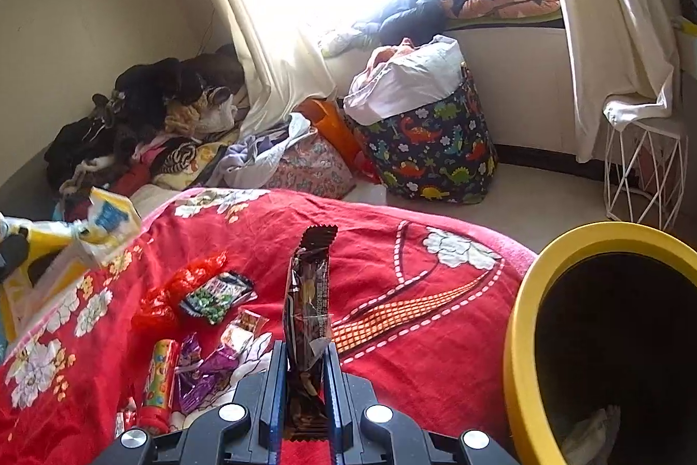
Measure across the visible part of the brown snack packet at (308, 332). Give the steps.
Physical span ≈ 1.7 cm
Endpoints: (284, 331), (330, 333)
Span in pixels = √((330 − 284)² + (333 − 331)²) = 46 px
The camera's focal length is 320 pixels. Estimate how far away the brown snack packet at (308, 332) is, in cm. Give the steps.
Distance = focal length × physical span / span in pixels = 320 × 1.7 / 46 = 11.8 cm
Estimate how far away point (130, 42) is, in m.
1.674
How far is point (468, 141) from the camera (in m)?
0.950
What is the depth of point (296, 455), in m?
0.186
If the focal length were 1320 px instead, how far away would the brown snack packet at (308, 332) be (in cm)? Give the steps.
Distance = focal length × physical span / span in pixels = 1320 × 1.7 / 46 = 48.8 cm
